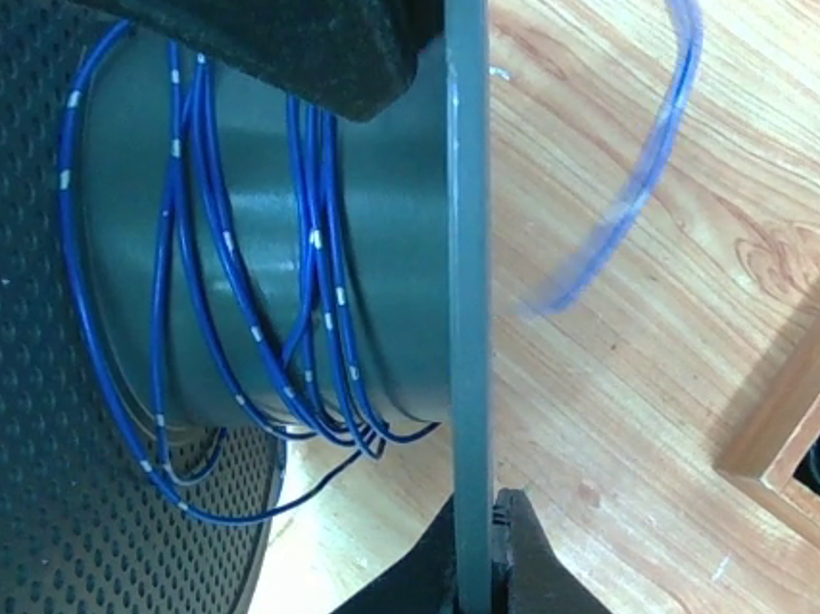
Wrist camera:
Query: If a divider were set up midway between the grey spool seen at 394,152 and the black perforated spool seen at 16,540, which compartment would the grey spool seen at 394,152 end up in, from the camera's view: left or right?
Result: right
Query: Viewing this photo on a small screen that starts at the top and scrolls down, which of the black perforated spool seen at 16,540 or the grey spool seen at 394,152 comes into view first?
Result: the grey spool
Query: If you sort the black perforated spool seen at 16,540 and the grey spool seen at 394,152 by x ascending, which is at index 0, the black perforated spool seen at 16,540 or the grey spool seen at 394,152?
Result: the black perforated spool
